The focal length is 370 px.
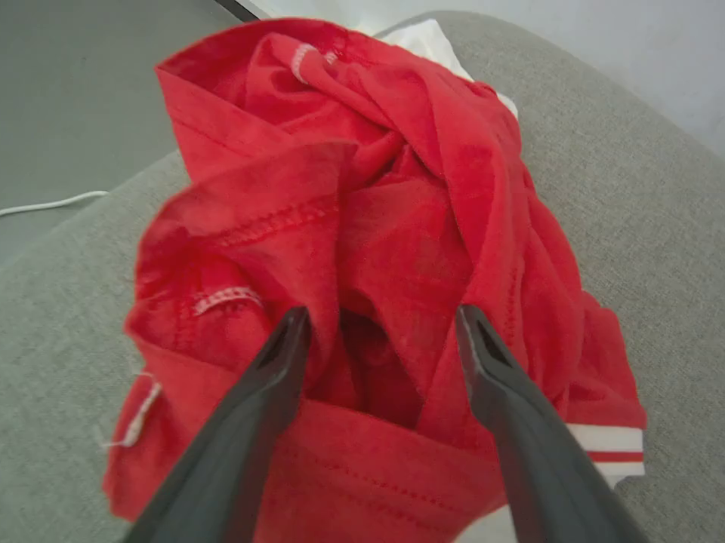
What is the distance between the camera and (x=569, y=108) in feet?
0.83

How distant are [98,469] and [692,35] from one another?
19.10 inches

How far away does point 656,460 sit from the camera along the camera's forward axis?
146 millimetres

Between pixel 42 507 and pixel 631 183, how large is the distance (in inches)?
13.70

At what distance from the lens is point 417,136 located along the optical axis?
0.507ft

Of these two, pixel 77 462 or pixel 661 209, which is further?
pixel 661 209

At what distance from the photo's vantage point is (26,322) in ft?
0.64

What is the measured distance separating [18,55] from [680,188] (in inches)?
47.05

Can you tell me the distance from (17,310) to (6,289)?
0.048 feet

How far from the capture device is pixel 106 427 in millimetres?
163

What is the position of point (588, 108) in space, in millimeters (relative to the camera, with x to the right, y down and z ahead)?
(162, -118, 249)

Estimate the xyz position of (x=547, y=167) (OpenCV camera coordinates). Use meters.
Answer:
(0.118, -0.067, 0.228)

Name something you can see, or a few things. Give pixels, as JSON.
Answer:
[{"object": "garment", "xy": [370, 226]}]

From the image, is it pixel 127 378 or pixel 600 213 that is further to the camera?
pixel 600 213

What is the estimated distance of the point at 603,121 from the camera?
0.817 feet

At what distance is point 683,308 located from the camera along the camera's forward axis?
0.598ft

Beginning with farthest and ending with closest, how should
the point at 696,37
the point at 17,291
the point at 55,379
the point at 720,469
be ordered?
the point at 696,37 > the point at 17,291 > the point at 55,379 > the point at 720,469

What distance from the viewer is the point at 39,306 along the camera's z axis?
0.648ft
